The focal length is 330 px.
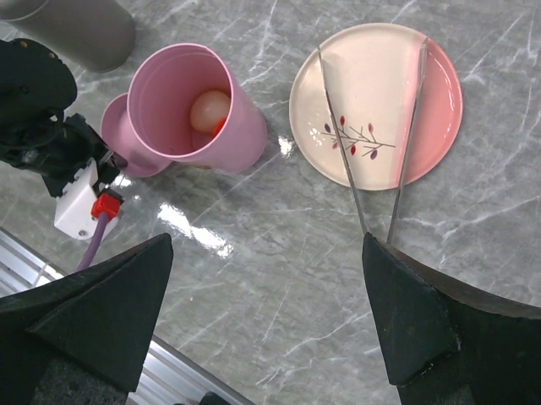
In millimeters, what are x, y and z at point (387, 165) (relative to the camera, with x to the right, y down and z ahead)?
(138, -44, 414)

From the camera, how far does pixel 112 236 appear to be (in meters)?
0.478

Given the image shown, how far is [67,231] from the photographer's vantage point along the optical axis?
31.1 centimetres

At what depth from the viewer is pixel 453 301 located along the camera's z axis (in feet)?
0.244

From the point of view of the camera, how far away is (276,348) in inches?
17.27

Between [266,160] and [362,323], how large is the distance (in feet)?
0.803

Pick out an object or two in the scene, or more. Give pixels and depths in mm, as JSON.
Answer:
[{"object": "pink lunch box", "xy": [241, 135], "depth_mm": 337}, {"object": "plate", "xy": [376, 101], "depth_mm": 418}]

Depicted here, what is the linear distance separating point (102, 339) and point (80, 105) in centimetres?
50.1

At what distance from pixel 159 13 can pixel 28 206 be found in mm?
349

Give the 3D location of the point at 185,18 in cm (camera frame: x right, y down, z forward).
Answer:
(-12.9, -25.9, 46.8)

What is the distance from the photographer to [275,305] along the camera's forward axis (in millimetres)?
440

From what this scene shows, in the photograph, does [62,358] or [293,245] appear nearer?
[62,358]

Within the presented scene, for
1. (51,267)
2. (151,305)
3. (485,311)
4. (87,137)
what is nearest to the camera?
(485,311)

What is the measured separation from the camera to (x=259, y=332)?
443 millimetres

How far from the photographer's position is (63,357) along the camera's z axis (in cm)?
7.6

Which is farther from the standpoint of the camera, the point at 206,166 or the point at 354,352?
the point at 354,352

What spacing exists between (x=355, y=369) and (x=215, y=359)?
187 mm

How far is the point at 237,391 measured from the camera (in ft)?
1.463
